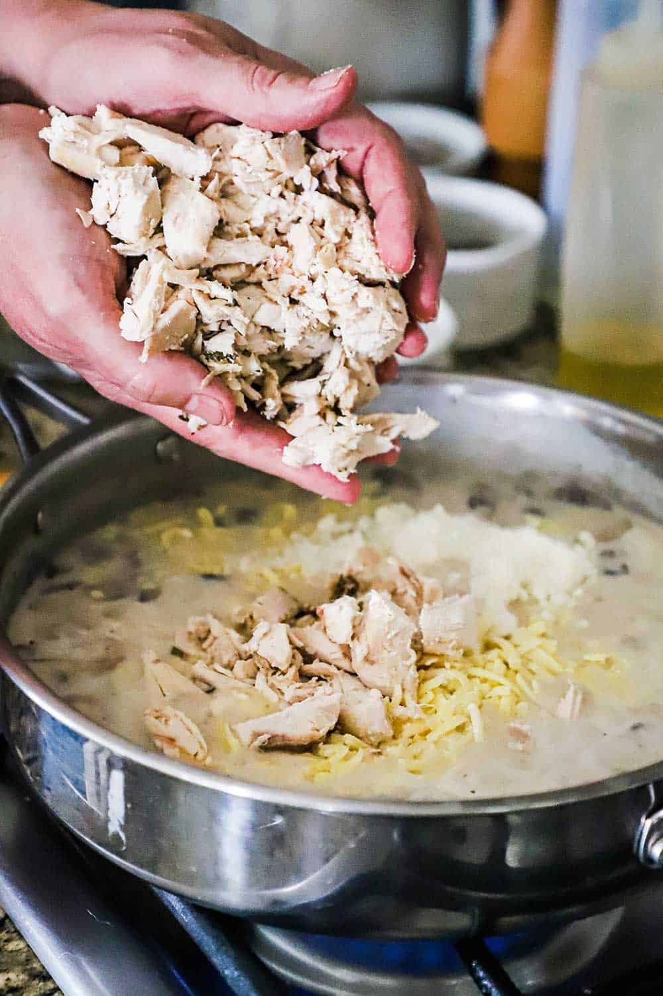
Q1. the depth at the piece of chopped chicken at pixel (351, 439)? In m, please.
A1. Roughly 0.596 m

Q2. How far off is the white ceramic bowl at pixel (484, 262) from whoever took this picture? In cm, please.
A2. Roughly 83.7 cm

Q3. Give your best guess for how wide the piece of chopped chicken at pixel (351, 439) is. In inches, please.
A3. Roughly 0.7 in

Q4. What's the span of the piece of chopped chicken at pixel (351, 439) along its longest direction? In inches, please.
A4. Roughly 2.1 in

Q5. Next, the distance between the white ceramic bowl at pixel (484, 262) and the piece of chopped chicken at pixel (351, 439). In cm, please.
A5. Roughly 26.8 cm

